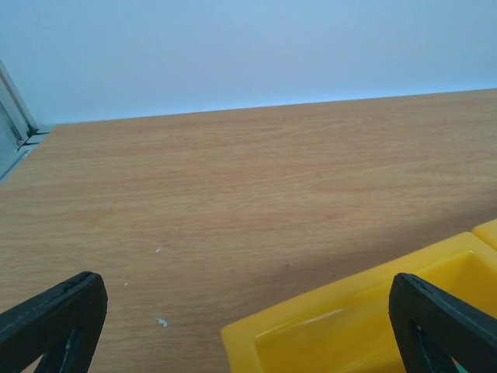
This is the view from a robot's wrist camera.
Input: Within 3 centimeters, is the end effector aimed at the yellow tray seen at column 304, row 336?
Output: No.
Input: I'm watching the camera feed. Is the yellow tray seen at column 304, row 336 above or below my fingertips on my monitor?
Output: Below.
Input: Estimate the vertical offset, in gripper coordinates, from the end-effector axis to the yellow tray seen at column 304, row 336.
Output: Down: 4.8 centimeters.
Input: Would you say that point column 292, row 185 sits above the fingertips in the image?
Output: Yes.
